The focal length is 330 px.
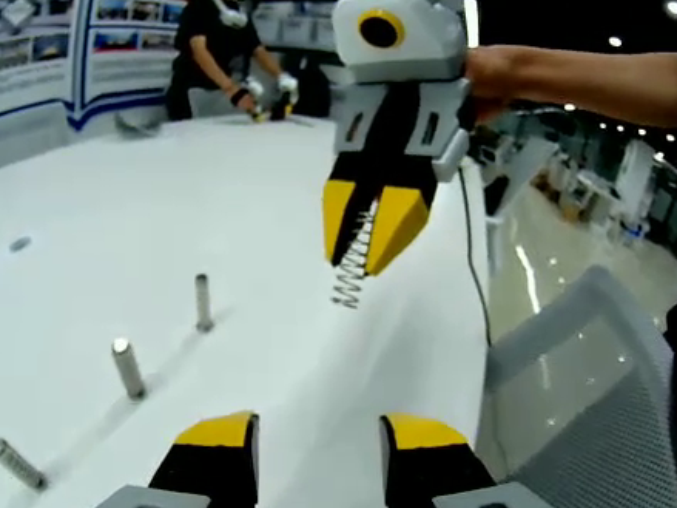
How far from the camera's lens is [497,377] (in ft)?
1.03

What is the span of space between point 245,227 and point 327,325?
0.22 m

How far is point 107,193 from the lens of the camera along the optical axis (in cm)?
48.3

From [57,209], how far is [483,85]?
62.0 cm

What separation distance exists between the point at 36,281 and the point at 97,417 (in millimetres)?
217

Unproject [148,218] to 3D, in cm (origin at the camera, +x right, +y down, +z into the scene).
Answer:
(-28.5, -5.6, 43.4)

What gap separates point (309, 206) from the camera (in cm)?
57.8

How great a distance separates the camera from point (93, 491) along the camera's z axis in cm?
12.3

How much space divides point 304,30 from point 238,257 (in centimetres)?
250.1

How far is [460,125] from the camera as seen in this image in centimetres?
17.1

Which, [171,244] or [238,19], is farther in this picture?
[238,19]

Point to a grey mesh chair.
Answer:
[602, 411]

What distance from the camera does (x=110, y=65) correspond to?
1545mm

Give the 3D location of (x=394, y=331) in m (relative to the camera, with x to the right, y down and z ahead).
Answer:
(0.059, 0.081, 0.336)

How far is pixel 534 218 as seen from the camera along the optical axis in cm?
376.0

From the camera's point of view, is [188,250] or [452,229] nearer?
[188,250]

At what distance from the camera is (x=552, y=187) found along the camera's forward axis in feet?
15.21

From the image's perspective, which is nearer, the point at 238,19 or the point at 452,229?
the point at 452,229
